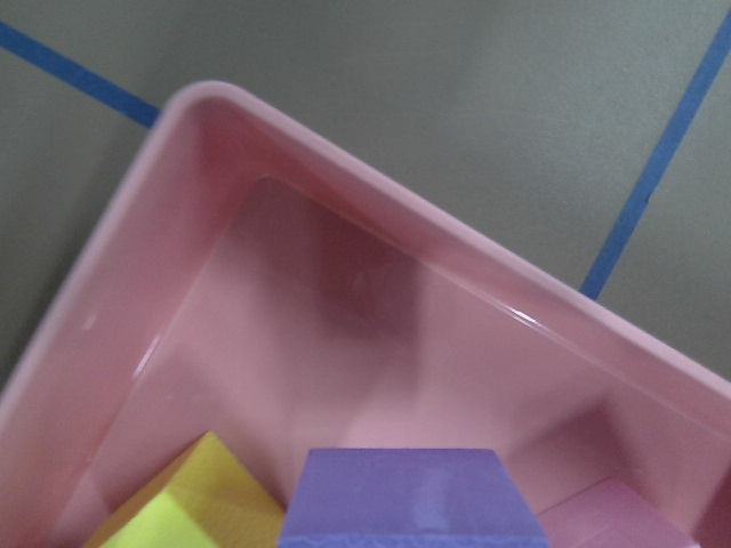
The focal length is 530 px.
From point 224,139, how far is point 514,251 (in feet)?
0.46

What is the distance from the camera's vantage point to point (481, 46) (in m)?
0.24

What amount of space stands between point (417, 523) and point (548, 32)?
0.22 meters

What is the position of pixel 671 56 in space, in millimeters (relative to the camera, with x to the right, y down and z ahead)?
(143, -103, 246)

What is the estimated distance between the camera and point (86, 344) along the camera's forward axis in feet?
0.58

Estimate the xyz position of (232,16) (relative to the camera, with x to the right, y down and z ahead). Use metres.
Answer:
(-0.059, -0.116, 0.236)

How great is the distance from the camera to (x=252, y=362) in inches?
9.69

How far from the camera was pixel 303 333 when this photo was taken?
246 millimetres

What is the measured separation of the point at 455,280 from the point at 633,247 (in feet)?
0.28

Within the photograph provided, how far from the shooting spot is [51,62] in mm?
234

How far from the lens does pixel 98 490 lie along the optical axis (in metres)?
0.25

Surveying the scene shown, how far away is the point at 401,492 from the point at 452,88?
179 millimetres

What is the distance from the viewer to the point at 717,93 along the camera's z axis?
24.9 centimetres

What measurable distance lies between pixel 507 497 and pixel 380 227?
13.3cm

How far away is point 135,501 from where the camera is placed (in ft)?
0.74

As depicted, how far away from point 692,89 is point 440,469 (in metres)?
0.22

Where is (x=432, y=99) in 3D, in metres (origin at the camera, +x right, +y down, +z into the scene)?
(0.031, -0.081, 0.243)

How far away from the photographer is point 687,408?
25.3 centimetres
